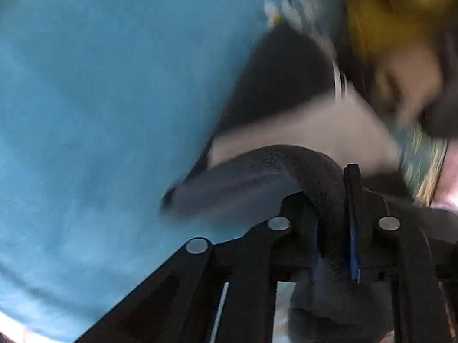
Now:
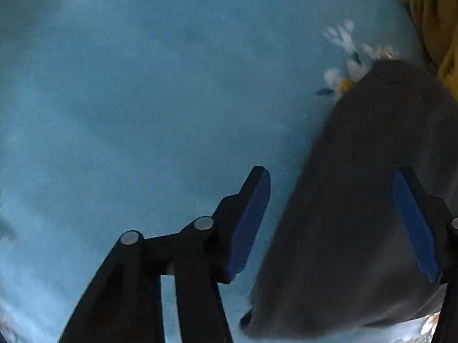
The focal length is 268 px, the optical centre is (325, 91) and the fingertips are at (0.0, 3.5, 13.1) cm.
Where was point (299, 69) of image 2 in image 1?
out of view
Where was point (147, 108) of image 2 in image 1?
out of view
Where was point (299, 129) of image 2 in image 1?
[241, 36]
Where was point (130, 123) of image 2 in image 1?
out of view
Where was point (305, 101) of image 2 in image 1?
[248, 18]
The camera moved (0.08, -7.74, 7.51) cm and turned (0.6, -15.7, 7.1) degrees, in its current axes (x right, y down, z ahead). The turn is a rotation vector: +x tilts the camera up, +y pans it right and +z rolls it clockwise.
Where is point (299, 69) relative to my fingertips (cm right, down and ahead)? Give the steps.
In image 1: out of view, so can't triangulate
Depth by eye ~ 21.1 cm
Right of the camera = (x - centre x) * depth / focal length = (299 - 325) * 21.1 / 268 = -2.0 cm
Down from the camera = (y - centre y) * depth / focal length = (69 - 91) * 21.1 / 268 = -1.7 cm
Offset = (right, down, depth) - fingertips = (-2.0, -1.7, 21.1) - (0.0, 3.5, 13.1) = (-2.0, -5.2, 8.0) cm
Would the fingertips close on that exact spot? no
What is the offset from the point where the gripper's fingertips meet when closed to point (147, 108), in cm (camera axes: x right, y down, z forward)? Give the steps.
In image 1: out of view, so can't triangulate
Depth by eye ~ 14.9 cm
Right of the camera ~ -11.8 cm
Down from the camera ~ 1.1 cm
Offset = (right, down, depth) - fingertips = (-11.8, 1.1, 14.9) - (0.0, 3.5, 13.1) = (-11.8, -2.4, 1.8) cm
Would the fingertips close on that exact spot? no
